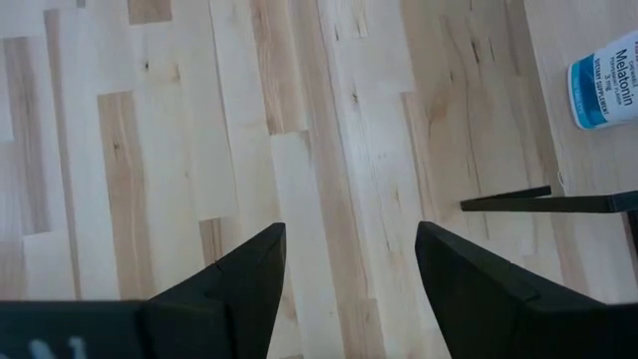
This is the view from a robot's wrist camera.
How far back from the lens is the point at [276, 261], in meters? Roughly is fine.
Approximately 0.09 meters
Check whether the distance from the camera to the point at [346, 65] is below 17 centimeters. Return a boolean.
False
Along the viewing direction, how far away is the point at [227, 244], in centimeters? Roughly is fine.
Approximately 34 centimeters
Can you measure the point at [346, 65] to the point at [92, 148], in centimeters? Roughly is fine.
Approximately 29 centimeters
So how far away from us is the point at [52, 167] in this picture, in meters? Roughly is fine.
Approximately 0.34 meters
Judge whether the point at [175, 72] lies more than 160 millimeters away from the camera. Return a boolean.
True
